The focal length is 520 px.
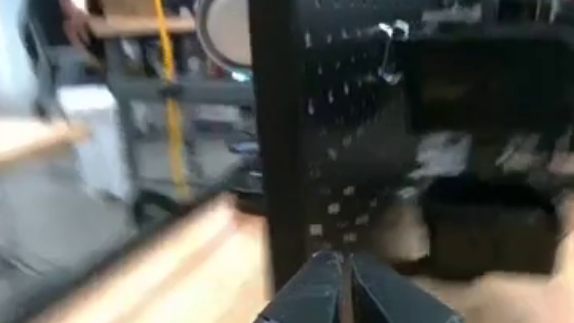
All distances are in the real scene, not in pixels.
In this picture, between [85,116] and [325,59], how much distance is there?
288.9 cm

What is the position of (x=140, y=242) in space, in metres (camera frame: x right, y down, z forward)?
(-0.170, 0.095, 0.602)

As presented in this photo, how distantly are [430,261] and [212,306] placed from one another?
0.20 m

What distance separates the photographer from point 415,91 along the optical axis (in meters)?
0.31

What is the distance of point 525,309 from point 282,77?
343 millimetres

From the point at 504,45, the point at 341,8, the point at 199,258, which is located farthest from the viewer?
the point at 199,258

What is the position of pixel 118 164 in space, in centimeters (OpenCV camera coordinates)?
(-91.7, 2.0, 284.1)

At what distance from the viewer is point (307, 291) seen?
0.267ft

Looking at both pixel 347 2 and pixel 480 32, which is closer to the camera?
pixel 347 2

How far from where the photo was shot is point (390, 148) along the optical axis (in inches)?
12.60

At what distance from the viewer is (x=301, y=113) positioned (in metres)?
0.19

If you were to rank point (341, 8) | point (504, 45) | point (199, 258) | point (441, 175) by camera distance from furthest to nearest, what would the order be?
point (199, 258)
point (441, 175)
point (504, 45)
point (341, 8)

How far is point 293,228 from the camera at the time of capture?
0.20 m

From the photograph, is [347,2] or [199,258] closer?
[347,2]

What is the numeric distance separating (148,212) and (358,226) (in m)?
0.47

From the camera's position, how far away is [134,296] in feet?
1.62

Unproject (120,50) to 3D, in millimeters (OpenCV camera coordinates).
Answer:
(-837, -557, 2642)

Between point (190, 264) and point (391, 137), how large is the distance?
1.020 feet

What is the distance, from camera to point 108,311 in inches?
18.61

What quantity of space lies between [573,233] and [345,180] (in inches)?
16.80

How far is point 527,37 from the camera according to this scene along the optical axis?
0.29 metres

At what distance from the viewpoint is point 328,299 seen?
0.258ft
